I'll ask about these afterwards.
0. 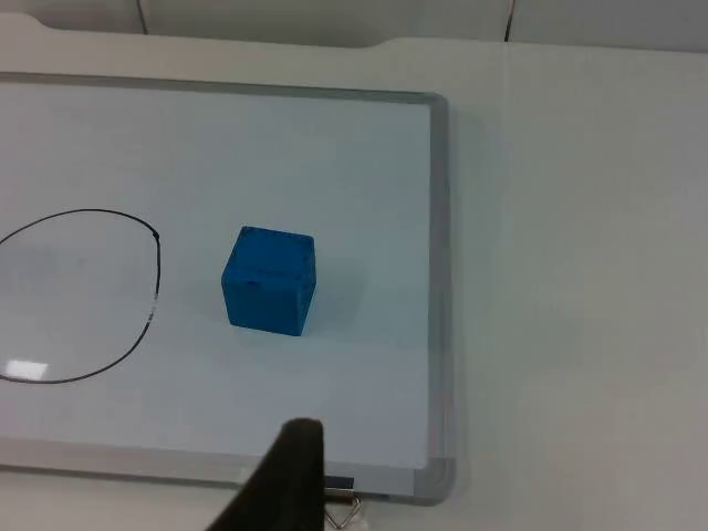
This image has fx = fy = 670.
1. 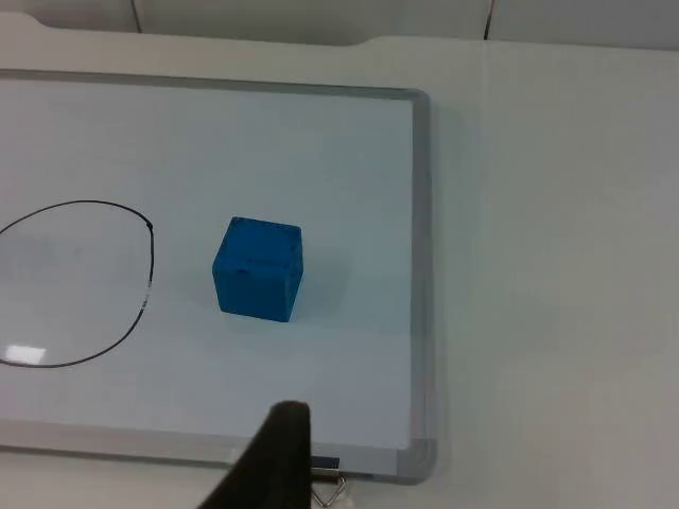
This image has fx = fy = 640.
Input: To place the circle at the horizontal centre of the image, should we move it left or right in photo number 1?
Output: right
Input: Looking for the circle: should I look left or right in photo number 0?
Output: left
